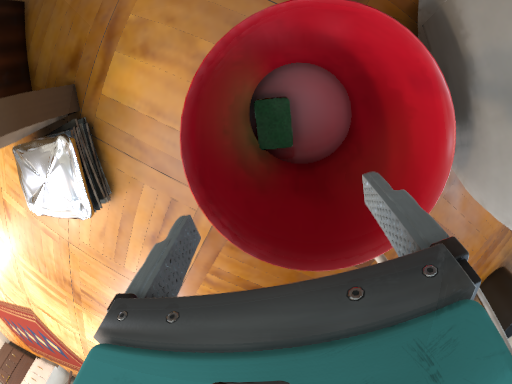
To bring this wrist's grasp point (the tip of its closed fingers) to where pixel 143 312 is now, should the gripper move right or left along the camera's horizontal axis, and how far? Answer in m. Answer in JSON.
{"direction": "left", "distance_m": 0.048}

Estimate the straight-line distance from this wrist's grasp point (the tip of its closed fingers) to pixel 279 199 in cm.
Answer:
22.5

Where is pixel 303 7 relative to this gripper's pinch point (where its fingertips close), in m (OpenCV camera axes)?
(0.028, -0.169, 0.015)

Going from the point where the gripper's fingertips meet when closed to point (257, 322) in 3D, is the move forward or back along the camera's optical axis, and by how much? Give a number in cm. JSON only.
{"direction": "back", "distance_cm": 9.8}

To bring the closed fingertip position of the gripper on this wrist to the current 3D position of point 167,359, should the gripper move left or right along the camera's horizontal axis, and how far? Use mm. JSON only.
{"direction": "left", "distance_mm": 35}

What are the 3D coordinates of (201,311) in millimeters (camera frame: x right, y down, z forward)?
(-15, 33, 62)

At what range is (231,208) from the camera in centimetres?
28.9

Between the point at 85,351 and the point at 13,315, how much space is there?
1025 mm

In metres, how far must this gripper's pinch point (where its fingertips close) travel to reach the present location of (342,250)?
0.173

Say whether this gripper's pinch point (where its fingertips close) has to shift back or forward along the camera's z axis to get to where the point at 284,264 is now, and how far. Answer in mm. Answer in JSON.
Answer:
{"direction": "forward", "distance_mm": 119}

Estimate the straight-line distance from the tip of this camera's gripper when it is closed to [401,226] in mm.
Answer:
79

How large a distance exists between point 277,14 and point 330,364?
23.1 cm

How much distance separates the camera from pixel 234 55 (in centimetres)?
22.0

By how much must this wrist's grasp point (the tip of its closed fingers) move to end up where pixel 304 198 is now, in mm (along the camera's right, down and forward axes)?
(65, 0, 239)

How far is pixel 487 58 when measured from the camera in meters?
0.145

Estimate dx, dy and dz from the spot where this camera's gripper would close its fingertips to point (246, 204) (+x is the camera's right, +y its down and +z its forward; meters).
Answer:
(-0.025, 0.006, 0.168)

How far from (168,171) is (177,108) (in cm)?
14.5

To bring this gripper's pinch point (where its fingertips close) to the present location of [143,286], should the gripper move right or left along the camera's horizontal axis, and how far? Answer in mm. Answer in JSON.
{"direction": "left", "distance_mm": 64}

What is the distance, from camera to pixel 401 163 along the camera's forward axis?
290 millimetres

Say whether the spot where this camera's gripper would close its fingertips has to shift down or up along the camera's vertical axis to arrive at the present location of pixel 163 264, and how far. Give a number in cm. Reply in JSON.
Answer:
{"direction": "down", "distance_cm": 2.6}
